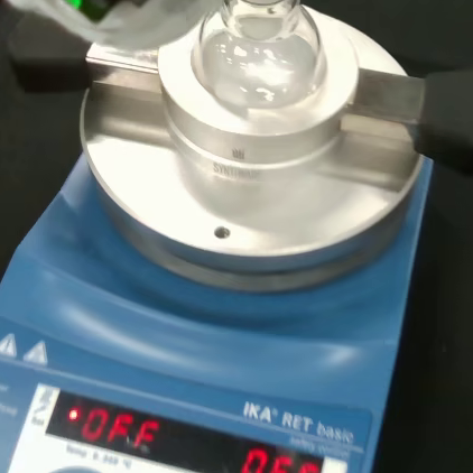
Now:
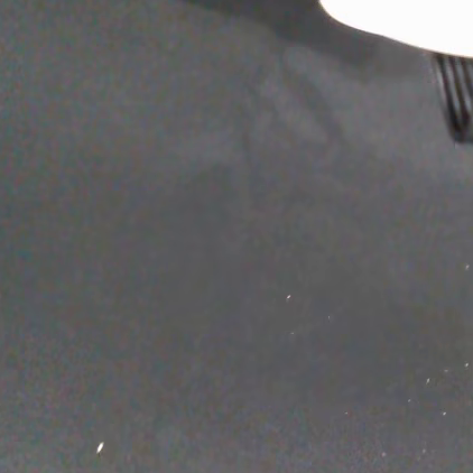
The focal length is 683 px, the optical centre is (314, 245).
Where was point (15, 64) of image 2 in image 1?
out of view
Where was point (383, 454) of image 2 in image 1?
out of view
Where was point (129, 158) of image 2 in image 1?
out of view
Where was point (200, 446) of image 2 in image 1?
out of view
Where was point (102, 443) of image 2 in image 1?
out of view
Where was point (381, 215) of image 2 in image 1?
out of view
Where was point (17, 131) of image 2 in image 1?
out of view
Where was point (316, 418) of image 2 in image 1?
out of view
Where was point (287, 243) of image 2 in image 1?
out of view
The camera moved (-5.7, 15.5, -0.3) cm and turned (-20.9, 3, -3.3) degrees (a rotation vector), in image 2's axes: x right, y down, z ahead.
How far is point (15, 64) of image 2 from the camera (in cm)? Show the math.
Match in image 1: out of view, so can't triangulate
Depth by eye: about 27.3 cm
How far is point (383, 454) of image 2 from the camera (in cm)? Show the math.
Match in image 1: out of view, so can't triangulate
Depth by eye: about 26.5 cm
